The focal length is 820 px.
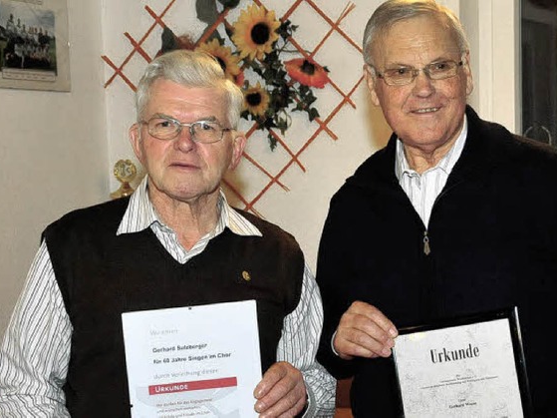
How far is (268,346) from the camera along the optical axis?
1.61 metres

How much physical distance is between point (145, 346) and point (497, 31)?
5.83 ft

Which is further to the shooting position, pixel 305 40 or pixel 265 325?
pixel 305 40

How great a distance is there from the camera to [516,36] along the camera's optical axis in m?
2.70

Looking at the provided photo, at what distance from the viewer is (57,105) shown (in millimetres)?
2761

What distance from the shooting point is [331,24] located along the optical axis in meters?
2.76

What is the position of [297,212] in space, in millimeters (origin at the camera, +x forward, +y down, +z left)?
(2900, 14, -67)

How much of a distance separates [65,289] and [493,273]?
2.64 ft

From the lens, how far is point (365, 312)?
61.2 inches

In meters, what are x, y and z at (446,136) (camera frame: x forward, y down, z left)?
(1.59, -0.14, -0.33)

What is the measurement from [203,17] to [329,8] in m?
0.46

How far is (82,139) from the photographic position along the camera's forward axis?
2.91 metres

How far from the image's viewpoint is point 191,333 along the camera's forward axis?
148 centimetres

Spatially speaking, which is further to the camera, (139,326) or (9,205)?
(9,205)

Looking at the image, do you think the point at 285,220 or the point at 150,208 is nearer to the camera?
the point at 150,208

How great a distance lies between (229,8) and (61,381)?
166cm

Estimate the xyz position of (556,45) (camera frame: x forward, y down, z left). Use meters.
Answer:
(2.64, -0.53, -0.90)

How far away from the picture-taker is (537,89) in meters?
2.68

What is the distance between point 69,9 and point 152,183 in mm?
1433

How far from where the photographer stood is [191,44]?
115 inches

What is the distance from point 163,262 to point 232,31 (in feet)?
4.86
